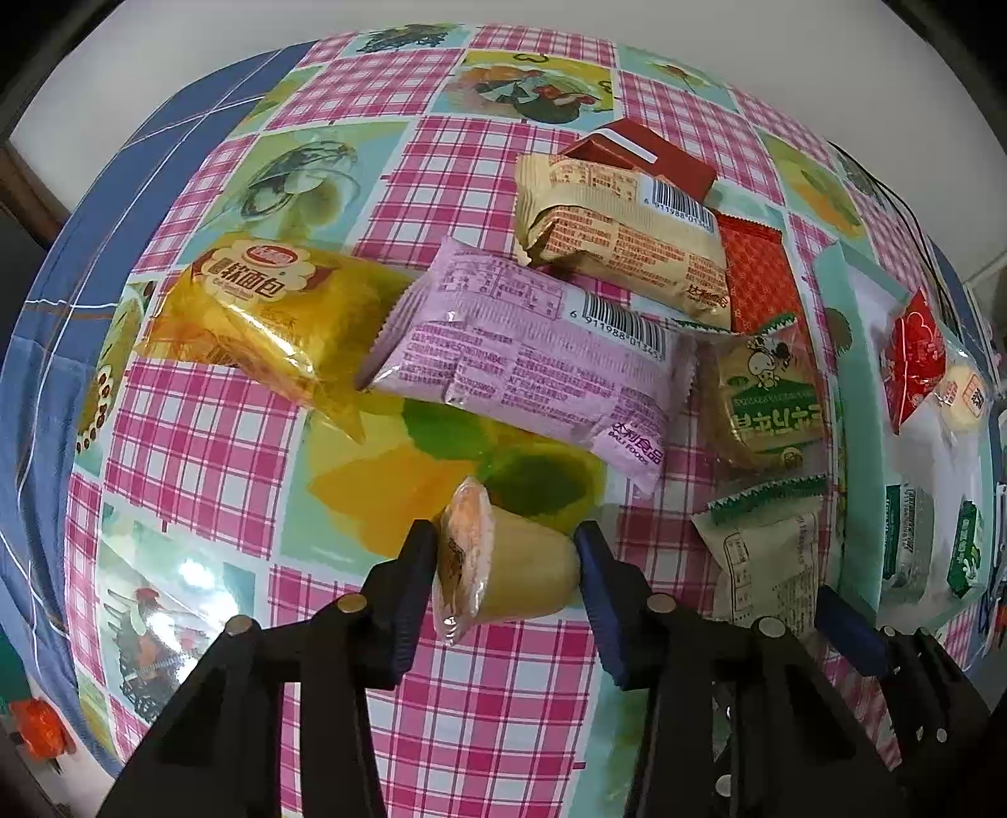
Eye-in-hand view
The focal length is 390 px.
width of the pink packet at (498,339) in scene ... 46 mm
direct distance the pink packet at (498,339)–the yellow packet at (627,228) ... 70 mm
